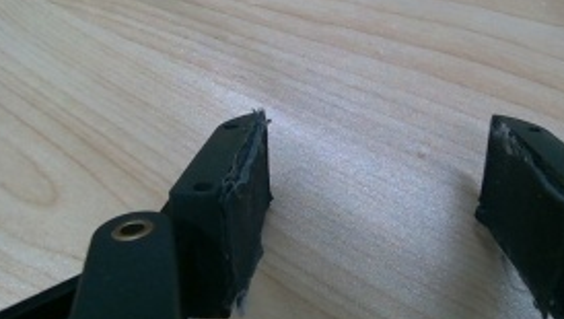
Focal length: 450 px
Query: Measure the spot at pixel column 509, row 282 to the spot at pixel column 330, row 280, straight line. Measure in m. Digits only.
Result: 0.040
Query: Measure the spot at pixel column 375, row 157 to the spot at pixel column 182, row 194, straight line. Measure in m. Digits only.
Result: 0.059
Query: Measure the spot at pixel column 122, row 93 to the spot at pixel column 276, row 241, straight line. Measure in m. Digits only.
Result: 0.062
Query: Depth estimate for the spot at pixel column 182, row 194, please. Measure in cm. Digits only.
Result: 6.9
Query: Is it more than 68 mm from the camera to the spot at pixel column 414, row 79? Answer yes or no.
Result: yes
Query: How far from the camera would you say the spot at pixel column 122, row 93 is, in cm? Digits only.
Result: 13.0
